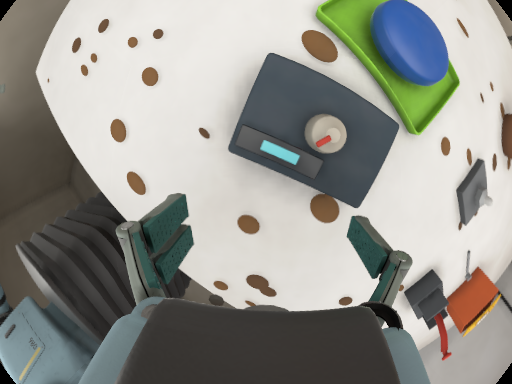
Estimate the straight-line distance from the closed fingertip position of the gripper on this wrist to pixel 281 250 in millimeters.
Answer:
120

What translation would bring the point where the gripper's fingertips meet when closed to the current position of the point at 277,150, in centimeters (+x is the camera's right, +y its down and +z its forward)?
(0.7, -5.5, 0.7)

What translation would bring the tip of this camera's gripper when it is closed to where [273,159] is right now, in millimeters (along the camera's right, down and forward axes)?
(4, -49, 11)

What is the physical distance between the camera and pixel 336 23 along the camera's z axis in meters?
0.13

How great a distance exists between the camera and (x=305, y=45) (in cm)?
14.5

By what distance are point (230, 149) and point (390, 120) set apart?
0.14 m

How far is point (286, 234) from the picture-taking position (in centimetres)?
22.5

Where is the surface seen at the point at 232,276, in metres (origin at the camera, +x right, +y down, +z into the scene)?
(-0.036, 0.129, 0.261)

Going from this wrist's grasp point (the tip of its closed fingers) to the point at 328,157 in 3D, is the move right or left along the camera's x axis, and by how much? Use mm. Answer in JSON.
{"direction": "right", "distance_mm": 49}

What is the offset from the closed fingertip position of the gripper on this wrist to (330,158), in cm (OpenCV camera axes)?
(5.0, -5.1, 0.9)

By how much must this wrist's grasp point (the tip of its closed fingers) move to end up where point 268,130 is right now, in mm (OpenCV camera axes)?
(0, -71, 6)

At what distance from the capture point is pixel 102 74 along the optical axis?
6.49 inches

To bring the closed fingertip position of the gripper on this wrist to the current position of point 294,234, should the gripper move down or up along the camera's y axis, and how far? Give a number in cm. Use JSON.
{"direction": "down", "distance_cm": 2.9}

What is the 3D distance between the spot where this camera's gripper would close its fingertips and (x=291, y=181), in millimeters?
84

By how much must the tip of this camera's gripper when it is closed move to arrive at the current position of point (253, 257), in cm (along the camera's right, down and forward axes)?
(-1.3, 6.6, 11.3)

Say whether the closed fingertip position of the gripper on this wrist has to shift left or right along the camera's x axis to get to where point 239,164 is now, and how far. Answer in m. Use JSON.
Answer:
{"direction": "left", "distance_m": 0.028}

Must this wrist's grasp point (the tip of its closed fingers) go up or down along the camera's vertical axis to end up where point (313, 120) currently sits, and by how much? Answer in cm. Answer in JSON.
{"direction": "up", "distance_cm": 7.4}

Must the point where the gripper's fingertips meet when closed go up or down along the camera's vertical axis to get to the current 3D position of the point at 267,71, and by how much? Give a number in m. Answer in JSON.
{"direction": "up", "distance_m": 0.115}

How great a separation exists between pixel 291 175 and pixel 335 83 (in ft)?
0.28

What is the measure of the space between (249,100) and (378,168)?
123 millimetres
